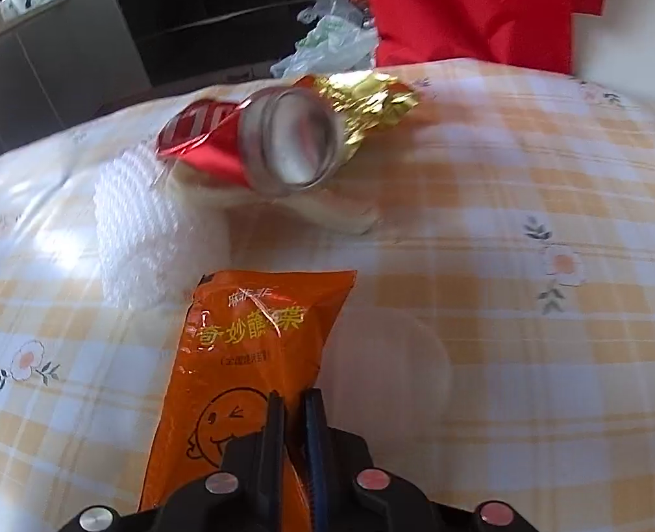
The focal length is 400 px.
Where in the image can you see an orange sachet?
(246, 372)
From this vantage point, how far off is point (43, 43)?
128.4 centimeters
